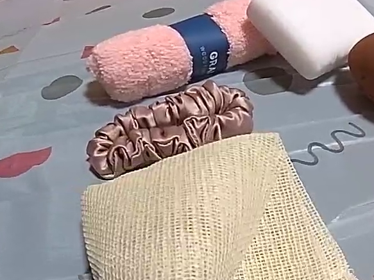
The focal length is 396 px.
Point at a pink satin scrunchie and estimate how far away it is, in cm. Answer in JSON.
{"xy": [170, 125], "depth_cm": 19.2}
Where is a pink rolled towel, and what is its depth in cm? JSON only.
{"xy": [163, 55], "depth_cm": 21.5}
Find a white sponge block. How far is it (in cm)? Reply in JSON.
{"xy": [318, 25], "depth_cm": 20.0}
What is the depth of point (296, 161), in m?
0.174
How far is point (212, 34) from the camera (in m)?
0.223
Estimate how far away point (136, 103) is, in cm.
23.2
